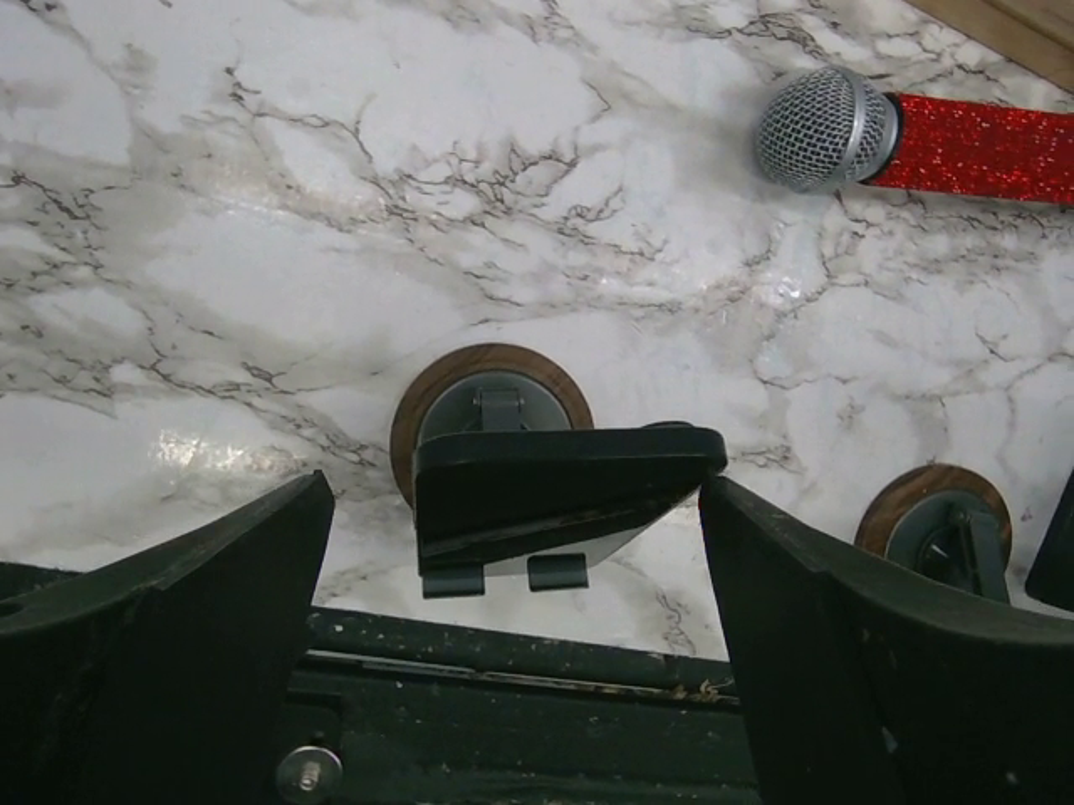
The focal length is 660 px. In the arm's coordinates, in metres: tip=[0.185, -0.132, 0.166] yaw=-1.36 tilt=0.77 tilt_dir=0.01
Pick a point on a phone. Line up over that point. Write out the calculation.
Phone: at (588, 472)
Where the gripper would land: (513, 493)
Offset right in the picture ≈ 0.015 m
Offset up in the picture ≈ 0.006 m
Picture right, in the arm's axes = (cos(yaw), sin(yaw)) = (cos(-1.36), sin(-1.36)) = (0.209, -0.978)
Picture up, in the arm's axes = (-sin(yaw), cos(yaw)) = (0.978, 0.209)
Move = offset right × picture right + offset up × picture up = 0.015 × (0.209, -0.978) + 0.006 × (0.978, 0.209) = (0.009, -0.013) m
New position = tip + move = (0.185, -0.132) + (0.009, -0.013) = (0.194, -0.145) m
Distance to move = √(0.009² + (-0.013)²) = 0.016 m
Lined up before the move (within 0.02 m)? 0.016 < 0.02, so yes
